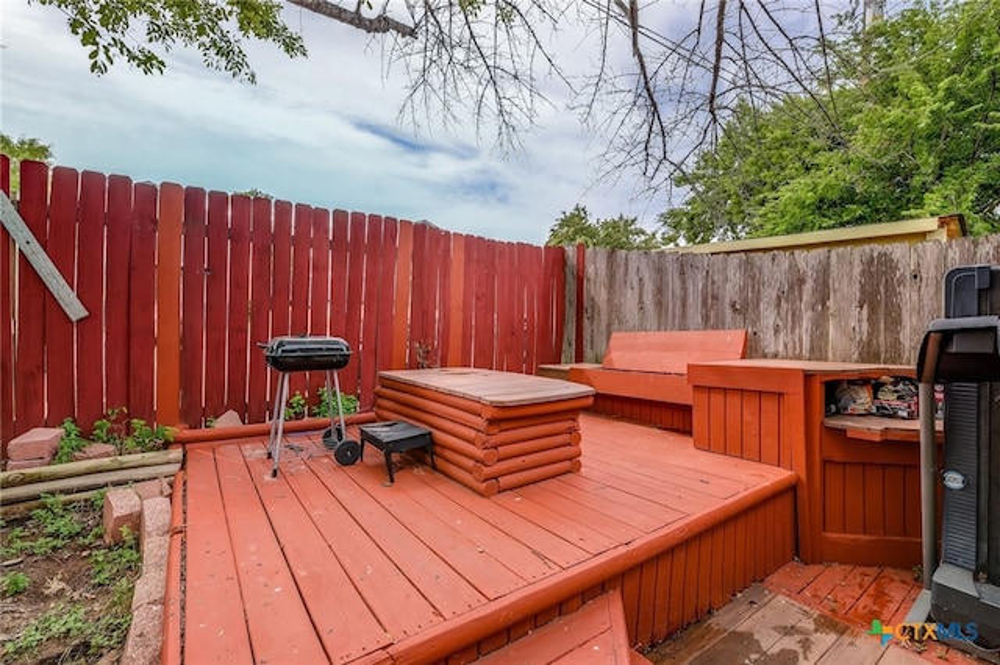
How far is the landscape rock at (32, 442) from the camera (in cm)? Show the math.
Edge pixels: (7, 445), (60, 442)
True size ≈ 31.2 cm
Size in pixels = √((60 - 7)² + (445 - 442)²) = 53 px
Focal length ≈ 430 px
Distance from the camera = focal length × true size / size in pixels = 430 × 31.2 / 53 = 253.1 cm
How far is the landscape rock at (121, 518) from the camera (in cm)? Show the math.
Edge pixels: (119, 487), (118, 540)
True size ≈ 25.6 cm
Size in pixels = √((119 - 118)² + (540 - 487)²) = 53 px
Distance from the camera = focal length × true size / size in pixels = 430 × 25.6 / 53 = 207.7 cm
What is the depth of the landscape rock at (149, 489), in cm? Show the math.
Edge pixels: (135, 492), (170, 486)
True size ≈ 19.5 cm
Size in pixels = √((170 - 135)² + (492 - 486)²) = 36 px
Distance from the camera = focal length × true size / size in pixels = 430 × 19.5 / 36 = 232.9 cm
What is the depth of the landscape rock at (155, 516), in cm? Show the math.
Edge pixels: (156, 497), (154, 537)
True size ≈ 18.6 cm
Size in pixels = √((156 - 154)² + (537 - 497)²) = 40 px
Distance from the camera = focal length × true size / size in pixels = 430 × 18.6 / 40 = 200.0 cm
